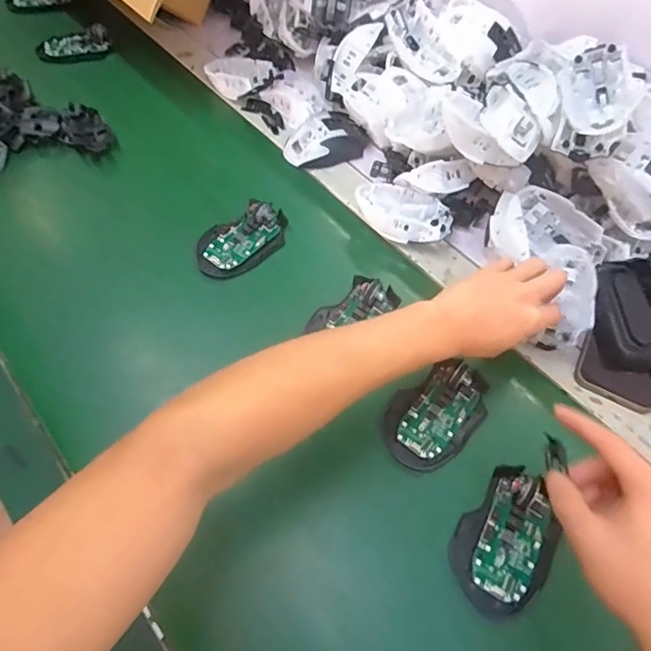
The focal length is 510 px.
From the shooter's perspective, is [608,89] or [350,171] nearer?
[608,89]

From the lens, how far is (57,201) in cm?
70.2

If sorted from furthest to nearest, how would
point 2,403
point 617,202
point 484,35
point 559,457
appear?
point 484,35
point 617,202
point 2,403
point 559,457

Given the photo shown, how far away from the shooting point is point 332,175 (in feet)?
2.18

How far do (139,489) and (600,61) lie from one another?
1.917 feet

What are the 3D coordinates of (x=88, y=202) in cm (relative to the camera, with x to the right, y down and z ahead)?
(-33.0, -17.1, 71.1)

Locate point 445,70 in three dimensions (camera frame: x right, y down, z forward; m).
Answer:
(0.149, -0.317, 0.629)

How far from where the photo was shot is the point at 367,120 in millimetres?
660

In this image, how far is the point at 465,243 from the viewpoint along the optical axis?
2.010 ft

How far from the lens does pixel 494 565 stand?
15.96 inches

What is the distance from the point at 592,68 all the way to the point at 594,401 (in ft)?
1.13

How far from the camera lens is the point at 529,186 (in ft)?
1.85

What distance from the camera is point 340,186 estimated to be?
0.67 meters

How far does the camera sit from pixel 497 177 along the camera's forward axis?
1.889ft

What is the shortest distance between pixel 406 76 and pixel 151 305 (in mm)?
490

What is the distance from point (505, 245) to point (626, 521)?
0.31m

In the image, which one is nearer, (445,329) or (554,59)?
(445,329)

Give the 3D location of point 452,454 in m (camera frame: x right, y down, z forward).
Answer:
(0.114, 0.115, 0.457)

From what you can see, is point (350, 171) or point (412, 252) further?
point (350, 171)

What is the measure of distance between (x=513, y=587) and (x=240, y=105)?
2.179 ft

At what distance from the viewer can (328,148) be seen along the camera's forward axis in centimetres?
64.8

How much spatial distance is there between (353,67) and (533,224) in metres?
0.32

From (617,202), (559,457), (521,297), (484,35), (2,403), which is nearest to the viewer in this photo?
(559,457)
